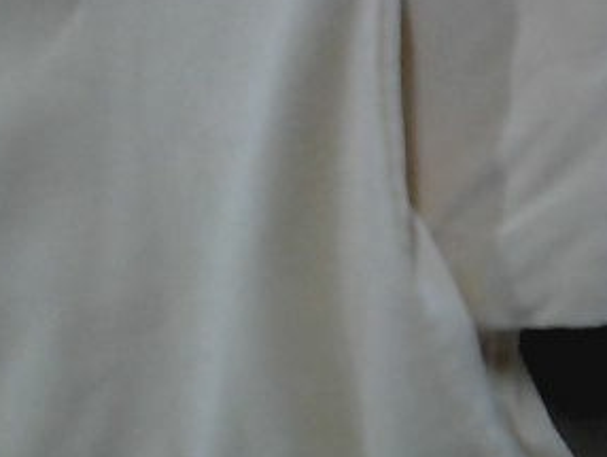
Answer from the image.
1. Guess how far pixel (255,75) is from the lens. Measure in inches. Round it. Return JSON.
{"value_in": 7}
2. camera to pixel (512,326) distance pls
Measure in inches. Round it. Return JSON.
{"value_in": 6}
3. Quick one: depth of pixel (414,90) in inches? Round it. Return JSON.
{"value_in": 6}
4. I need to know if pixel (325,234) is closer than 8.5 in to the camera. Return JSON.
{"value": true}
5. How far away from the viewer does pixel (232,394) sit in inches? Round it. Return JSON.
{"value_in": 7}
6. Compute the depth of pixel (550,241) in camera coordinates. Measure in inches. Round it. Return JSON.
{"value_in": 6}
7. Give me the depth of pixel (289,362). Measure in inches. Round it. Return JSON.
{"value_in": 6}
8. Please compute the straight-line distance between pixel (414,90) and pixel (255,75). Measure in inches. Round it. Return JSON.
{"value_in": 1}
